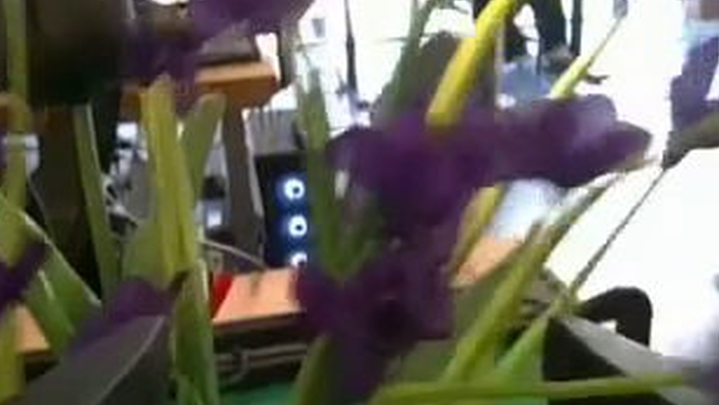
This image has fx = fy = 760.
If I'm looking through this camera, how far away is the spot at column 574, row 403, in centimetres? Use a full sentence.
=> The spot at column 574, row 403 has a depth from the camera of 10.1 cm.
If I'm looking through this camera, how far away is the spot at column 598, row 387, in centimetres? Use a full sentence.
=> The spot at column 598, row 387 has a depth from the camera of 9.3 cm.
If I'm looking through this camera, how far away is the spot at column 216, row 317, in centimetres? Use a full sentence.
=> The spot at column 216, row 317 has a depth from the camera of 66.4 cm.
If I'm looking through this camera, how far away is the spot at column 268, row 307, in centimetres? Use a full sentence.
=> The spot at column 268, row 307 has a depth from the camera of 67.9 cm.
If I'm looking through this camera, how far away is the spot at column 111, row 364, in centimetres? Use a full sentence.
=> The spot at column 111, row 364 has a depth from the camera of 8.4 cm.
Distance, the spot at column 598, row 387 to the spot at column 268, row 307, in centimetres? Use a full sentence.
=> Going straight from the spot at column 598, row 387 to the spot at column 268, row 307 covers 60.1 cm.
